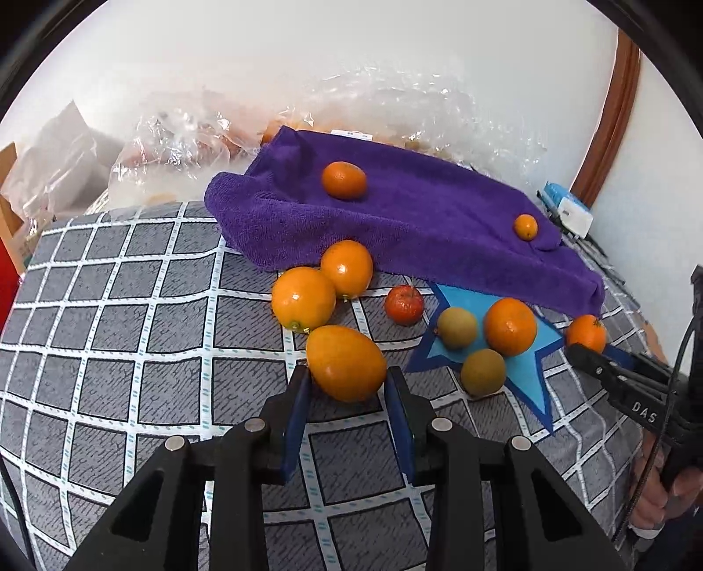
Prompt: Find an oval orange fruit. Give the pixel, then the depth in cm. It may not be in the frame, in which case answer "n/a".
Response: [346, 363], 10.2 cm

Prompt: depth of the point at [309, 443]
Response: Around 10.5 cm.

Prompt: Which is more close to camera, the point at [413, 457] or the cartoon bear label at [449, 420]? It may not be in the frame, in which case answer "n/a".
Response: n/a

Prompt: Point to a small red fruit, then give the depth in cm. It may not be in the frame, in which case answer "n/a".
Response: [404, 304], 14.6 cm

